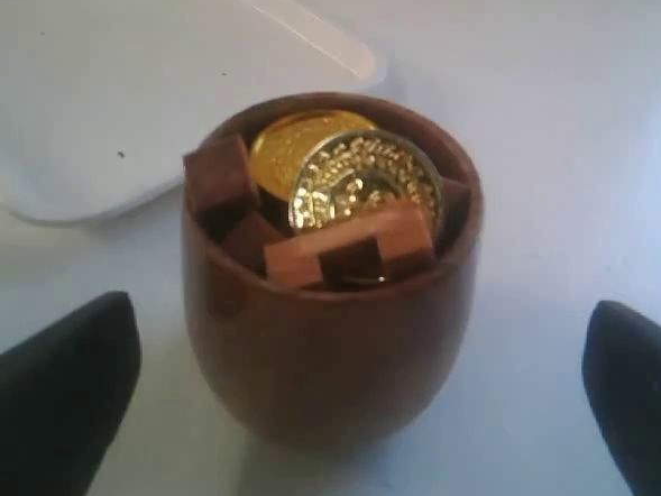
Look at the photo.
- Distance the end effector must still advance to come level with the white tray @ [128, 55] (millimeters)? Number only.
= 197
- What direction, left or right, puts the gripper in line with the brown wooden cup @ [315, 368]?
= left
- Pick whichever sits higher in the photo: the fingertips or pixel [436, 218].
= pixel [436, 218]
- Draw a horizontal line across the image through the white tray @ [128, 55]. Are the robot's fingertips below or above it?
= below
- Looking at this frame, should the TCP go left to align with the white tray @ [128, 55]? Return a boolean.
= true
